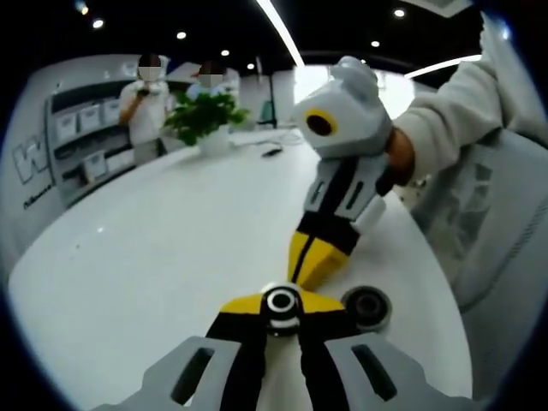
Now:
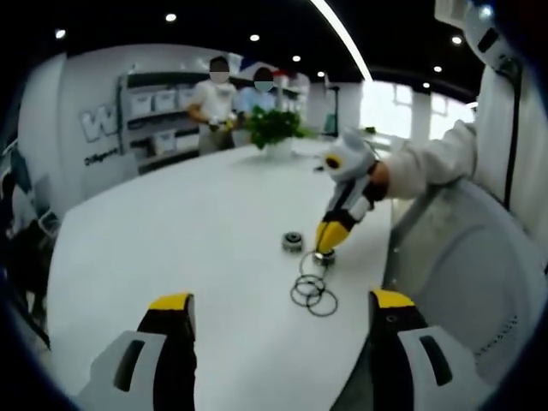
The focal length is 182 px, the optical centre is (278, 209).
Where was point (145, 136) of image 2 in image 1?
[75, 164]
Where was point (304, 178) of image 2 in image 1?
[253, 168]
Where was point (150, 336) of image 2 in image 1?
on the gripper
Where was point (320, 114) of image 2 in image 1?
[254, 104]
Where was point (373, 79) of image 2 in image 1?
[305, 63]
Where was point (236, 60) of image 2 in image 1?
[163, 62]
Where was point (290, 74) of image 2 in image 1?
[219, 71]
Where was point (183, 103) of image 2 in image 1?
[109, 116]
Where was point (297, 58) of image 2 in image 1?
[226, 52]
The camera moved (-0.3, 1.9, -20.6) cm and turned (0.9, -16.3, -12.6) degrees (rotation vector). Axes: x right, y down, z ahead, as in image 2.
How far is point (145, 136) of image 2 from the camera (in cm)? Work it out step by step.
Match in image 1: (75, 164)
Lens distortion: too large to triangulate
Depth ~ 191.9 cm
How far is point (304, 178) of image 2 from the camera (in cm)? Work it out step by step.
Match in image 1: (253, 168)
Lens distortion: small
Corrected for the turn = (253, 168) rotated by (-0.9, 16.3, 12.6) degrees = (314, 172)
Disparity in x = 314 - 304 = 10 px
Pixels from centre = 314 - 278 = 36 px
Depth = (focal length * move right - pixels from centre * move ahead) / disparity = (182 * (-0.3) - 36 * (-20.6)) / 10 = (-54.6 - (-741.6)) / 10 = 687 / 10 = 68.7 cm
